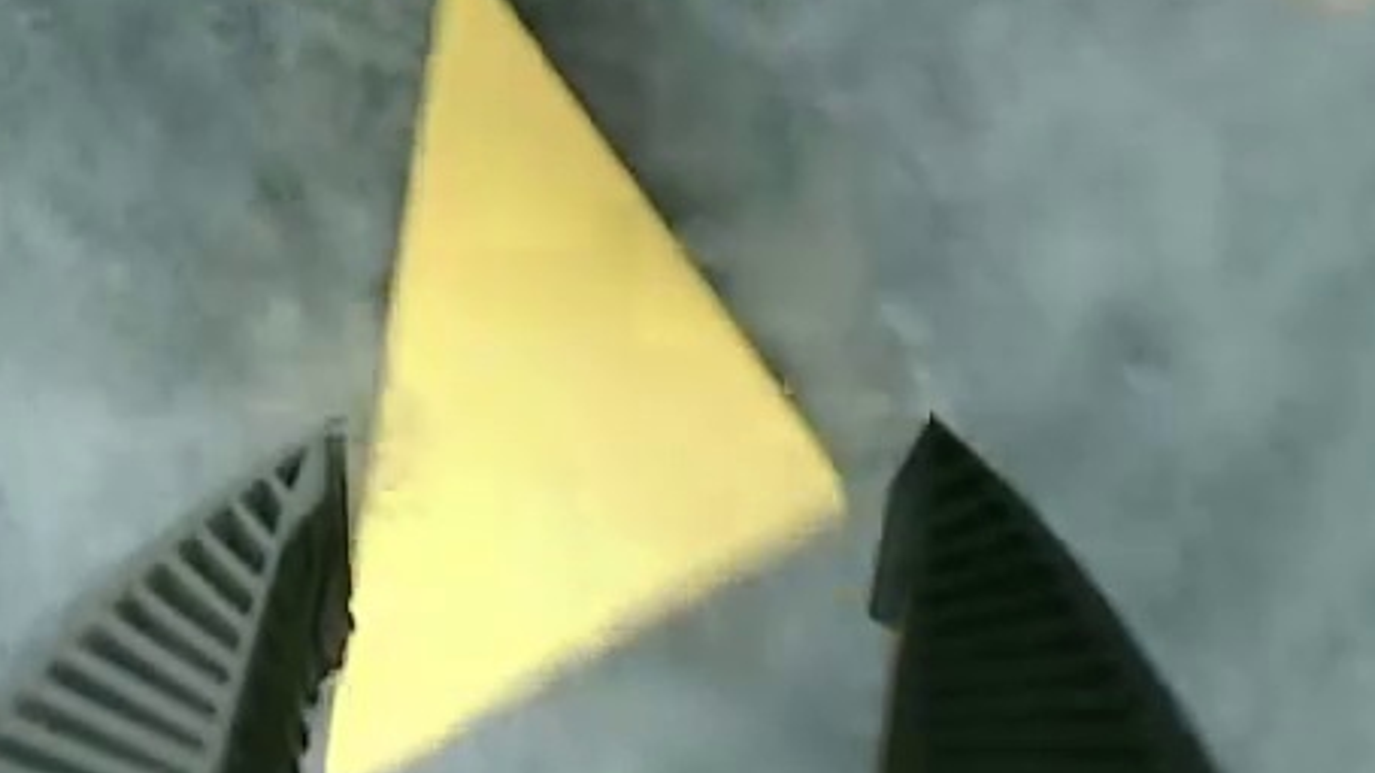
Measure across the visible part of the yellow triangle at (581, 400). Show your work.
True size: about 4.6 cm
Edges: (384, 371), (810, 434)
Size in the image = sqrt((810 - 384)^2 + (434 - 371)^2) = 431 px
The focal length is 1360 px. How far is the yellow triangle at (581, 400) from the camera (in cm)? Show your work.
Depth = focal length * true size / size in the image = 1360 * 4.6 / 431 = 14.5 cm
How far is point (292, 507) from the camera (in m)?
0.113
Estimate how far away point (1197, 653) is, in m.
0.159
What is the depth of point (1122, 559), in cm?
15.5
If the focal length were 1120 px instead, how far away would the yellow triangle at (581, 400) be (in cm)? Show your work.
Depth = focal length * true size / size in the image = 1120 * 4.6 / 431 = 12.0 cm
